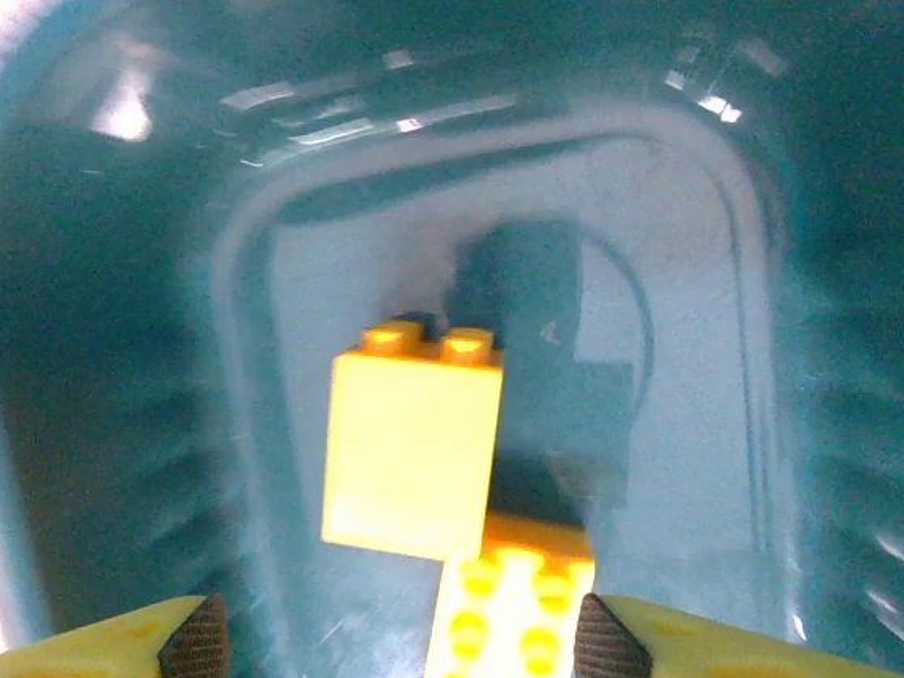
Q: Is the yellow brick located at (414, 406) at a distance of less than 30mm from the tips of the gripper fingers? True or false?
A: False.
